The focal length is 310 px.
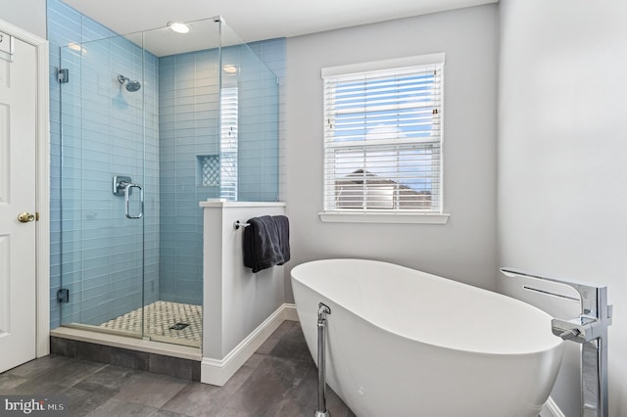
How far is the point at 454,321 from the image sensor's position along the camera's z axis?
73.9 inches

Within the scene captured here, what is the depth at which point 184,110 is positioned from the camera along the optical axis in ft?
6.93

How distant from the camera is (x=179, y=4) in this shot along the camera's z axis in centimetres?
236

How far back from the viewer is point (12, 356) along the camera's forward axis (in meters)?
1.97

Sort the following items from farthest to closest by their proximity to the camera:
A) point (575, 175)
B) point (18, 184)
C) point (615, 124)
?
point (18, 184) → point (575, 175) → point (615, 124)

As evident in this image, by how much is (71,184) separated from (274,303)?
1.83 m

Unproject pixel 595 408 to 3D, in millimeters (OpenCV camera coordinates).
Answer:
(802, 570, 880)

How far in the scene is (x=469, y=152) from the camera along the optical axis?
240cm

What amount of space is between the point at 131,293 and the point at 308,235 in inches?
56.4

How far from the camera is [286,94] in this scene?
9.34 feet

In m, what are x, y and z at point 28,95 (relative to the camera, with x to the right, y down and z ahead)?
(-1.89, -0.75, 2.05)

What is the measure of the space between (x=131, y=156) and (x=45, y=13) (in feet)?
3.76

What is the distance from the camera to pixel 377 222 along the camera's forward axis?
2.61 metres

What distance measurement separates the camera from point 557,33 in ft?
4.60

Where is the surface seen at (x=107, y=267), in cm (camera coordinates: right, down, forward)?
(-157, 45, 235)

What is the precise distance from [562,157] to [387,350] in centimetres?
114

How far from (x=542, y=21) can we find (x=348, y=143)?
1.47 metres

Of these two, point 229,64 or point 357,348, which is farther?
point 229,64

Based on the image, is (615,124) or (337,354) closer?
(615,124)

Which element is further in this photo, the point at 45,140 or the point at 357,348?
the point at 45,140

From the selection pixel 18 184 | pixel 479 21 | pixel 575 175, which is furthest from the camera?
pixel 479 21

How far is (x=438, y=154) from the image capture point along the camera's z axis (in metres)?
2.50

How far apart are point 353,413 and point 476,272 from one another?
4.81 feet
